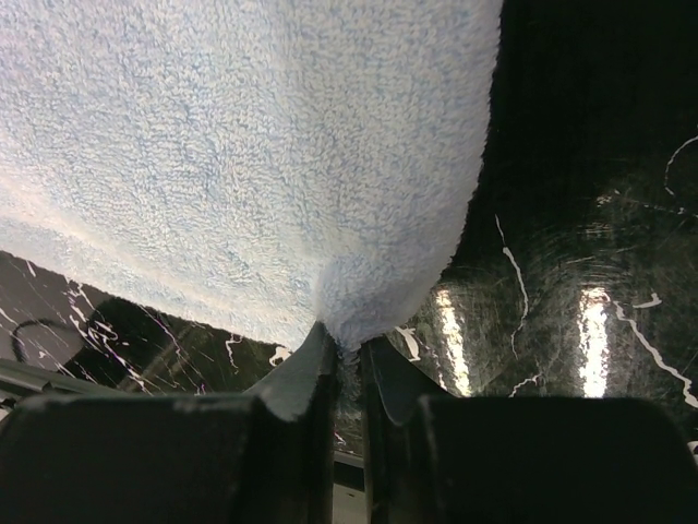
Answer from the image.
Can you estimate how far the spot at [664, 210] is from the spot at [111, 141]?
(1) 10.3 centimeters
(2) 15.5 centimeters
=> 2
Of the two, the spot at [203, 329] and the spot at [111, 141], which is closest to the camera?
(1) the spot at [111, 141]
(2) the spot at [203, 329]
=> 1
Along the viewing direction, how far away is the spot at [154, 257]?
(1) 23.0 centimeters
(2) 16.4 centimeters
(3) 11.7 centimeters
=> 2
I wonder if the spot at [74, 198] is further away from the camera than the spot at [664, 210].
(1) Yes
(2) No
=> 1
How far does the spot at [131, 107] lie from the point of view of this shot?
(1) 12.6 centimeters
(2) 6.0 centimeters
=> 1
Range to the spot at [145, 211]?
(1) 9.0 centimeters
(2) 15.0 centimeters
=> 2
need distance the spot at [131, 107] to the spot at [154, 257]
(1) 3.0 centimeters
(2) 22.0 centimeters
(3) 11.4 centimeters
(4) 5.9 centimeters
=> 4
